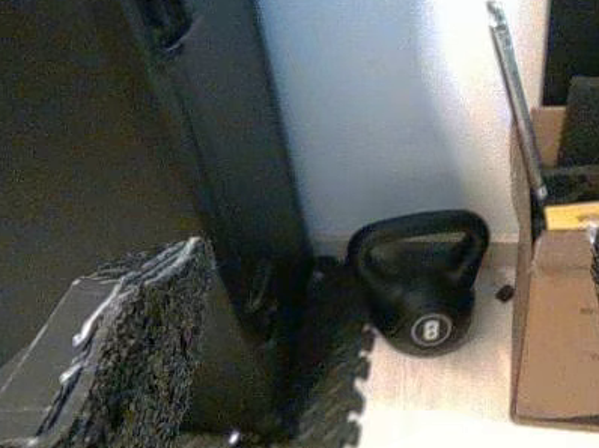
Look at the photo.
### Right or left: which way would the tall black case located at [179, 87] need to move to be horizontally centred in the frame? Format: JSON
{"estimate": "right"}

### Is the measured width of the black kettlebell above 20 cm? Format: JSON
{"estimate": false}

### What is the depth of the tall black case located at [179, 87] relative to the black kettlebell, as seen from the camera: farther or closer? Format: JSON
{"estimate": "closer"}

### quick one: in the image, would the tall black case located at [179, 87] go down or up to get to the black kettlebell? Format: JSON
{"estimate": "down"}

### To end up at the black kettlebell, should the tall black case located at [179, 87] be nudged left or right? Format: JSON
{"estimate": "right"}

